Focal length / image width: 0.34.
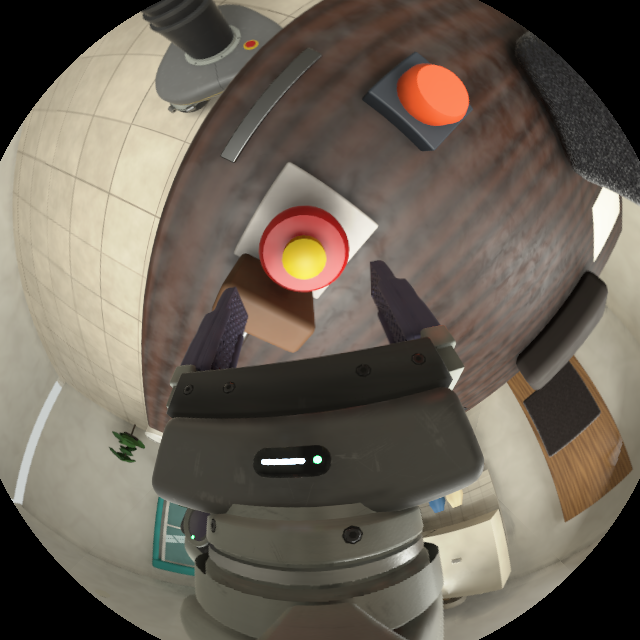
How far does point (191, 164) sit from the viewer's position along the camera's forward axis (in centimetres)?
16.4

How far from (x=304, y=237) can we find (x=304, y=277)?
0.110ft

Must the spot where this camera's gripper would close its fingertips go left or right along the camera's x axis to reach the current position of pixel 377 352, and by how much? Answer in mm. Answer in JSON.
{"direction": "right", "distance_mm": 29}

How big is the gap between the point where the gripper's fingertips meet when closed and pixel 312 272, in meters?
0.03

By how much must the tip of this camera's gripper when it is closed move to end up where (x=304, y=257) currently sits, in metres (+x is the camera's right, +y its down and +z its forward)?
(-0.001, -0.027, 0.012)

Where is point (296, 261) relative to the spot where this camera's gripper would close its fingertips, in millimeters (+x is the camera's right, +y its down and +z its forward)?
(-8, -24, 13)

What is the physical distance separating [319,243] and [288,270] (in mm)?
33

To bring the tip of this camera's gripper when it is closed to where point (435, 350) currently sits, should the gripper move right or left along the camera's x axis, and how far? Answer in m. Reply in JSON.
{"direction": "right", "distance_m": 0.048}

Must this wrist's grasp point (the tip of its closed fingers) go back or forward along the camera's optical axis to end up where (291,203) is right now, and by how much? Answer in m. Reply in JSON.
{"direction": "forward", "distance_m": 0.045}

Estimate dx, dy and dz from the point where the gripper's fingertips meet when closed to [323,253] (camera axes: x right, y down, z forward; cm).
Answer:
(1.4, -3.1, 1.4)

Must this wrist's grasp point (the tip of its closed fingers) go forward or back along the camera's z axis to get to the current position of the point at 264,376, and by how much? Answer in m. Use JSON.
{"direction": "back", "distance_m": 0.086}

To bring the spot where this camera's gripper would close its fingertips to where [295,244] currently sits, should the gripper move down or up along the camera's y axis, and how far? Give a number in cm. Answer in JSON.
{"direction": "up", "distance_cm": 3.7}

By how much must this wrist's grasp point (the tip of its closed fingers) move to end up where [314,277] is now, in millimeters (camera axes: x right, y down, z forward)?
(6, -16, 39)

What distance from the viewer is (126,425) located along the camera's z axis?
2349mm

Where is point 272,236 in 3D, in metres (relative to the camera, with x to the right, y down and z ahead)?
(-0.039, -0.068, 0.164)

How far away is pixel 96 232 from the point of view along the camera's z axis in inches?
28.36

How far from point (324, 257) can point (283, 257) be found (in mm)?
33

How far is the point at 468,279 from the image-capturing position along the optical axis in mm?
282

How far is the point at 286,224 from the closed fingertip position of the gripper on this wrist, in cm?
5.7

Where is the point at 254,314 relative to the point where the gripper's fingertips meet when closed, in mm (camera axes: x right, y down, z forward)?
(-48, 17, 37)
